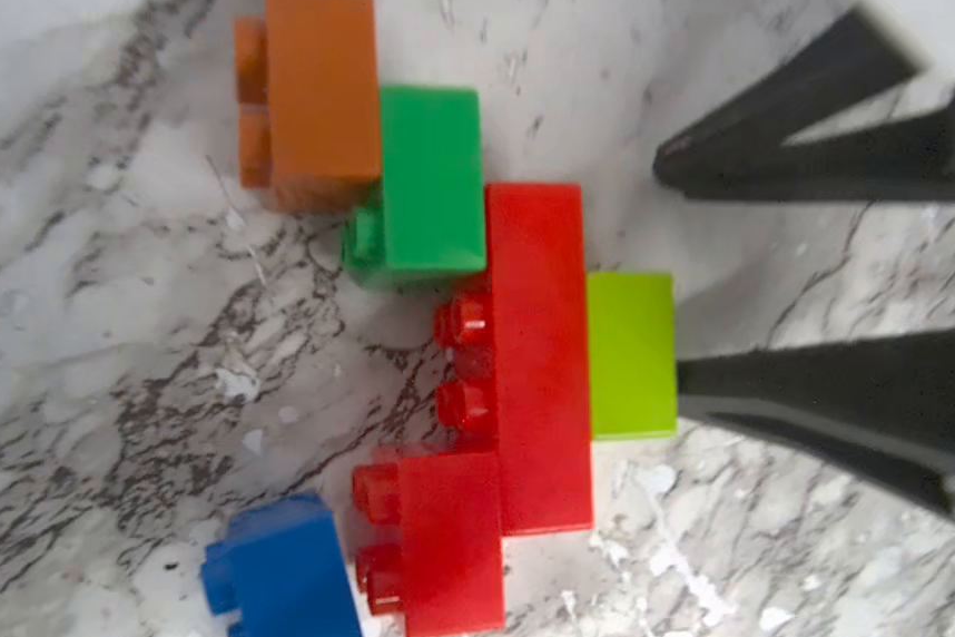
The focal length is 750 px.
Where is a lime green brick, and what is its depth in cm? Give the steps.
Location: (612, 301)
Endpoints: (589, 356), (675, 354)
Span in the image = sqrt((675 - 589)^2 + (356 - 354)^2) = 86 px
Physical span: about 1.8 cm
Depth = focal length * physical span / span in the image = 750 * 1.8 / 86 = 15.7 cm
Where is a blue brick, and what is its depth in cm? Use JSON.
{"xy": [278, 607], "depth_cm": 12.7}
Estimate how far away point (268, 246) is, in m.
0.160
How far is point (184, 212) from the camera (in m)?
0.155
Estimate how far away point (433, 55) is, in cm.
17.0
